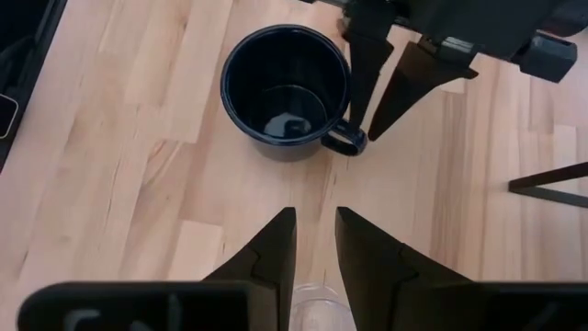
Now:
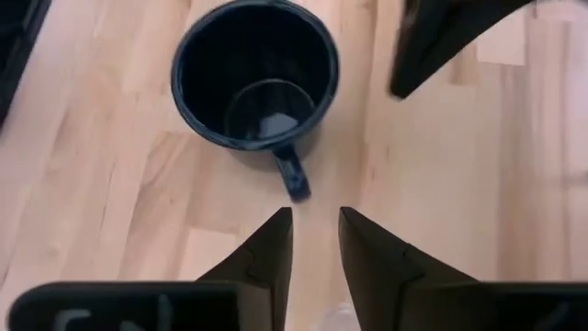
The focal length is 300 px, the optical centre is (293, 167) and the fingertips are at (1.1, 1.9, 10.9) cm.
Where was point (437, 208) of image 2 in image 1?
[385, 209]
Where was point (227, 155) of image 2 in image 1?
[216, 159]
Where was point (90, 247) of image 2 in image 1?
[97, 236]
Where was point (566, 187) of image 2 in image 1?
[487, 193]
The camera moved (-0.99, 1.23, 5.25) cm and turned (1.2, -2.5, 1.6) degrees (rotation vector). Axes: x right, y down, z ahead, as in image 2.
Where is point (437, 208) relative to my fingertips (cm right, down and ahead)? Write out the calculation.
In image 1: (385, 209)
Lens distortion: small
With the camera's turn undone = (385, 209) rotated by (-1.2, 2.5, -1.6) degrees = (401, 213)
Shift in x = 401 - 437 = -36 px
Pixels from centre = 401 - 293 = 108 px
Depth = (focal length × move right - pixels from centre × move ahead) / shift = (300 × (-0.99) - 108 × 5.25) / (-36) = (-297 - 567) / (-36) = -864 / (-36) = 24.0 cm
Right of the camera ≈ 11.7 cm
Down from the camera ≈ 3.2 cm
From the fingertips = (right, down, depth) - fingertips = (11.7, 3.2, 24.0) - (1.1, 1.9, 10.9) = (10.6, 1.3, 13.1) cm
Between the fingers? no
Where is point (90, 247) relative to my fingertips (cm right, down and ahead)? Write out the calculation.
In image 1: (97, 236)
Lens distortion: small
With the camera's turn undone = (97, 236) rotated by (-1.2, 2.5, -1.6) degrees = (116, 246)
Shift in x = 116 - 90 = 26 px
Pixels from centre = 116 - 293 = -177 px
Depth = (focal length × move right - pixels from centre × move ahead) / shift = (300 × (-0.99) - (-177) × 5.25) / 26 = (-297 - (-929.25)) / 26 = 632.25 / 26 = 24.3 cm
Right of the camera ≈ -16.7 cm
Down from the camera ≈ 6.6 cm
From the fingertips = (right, down, depth) - fingertips = (-16.7, 6.6, 24.3) - (1.1, 1.9, 10.9) = (-17.8, 4.7, 13.4) cm
Between the fingers? no
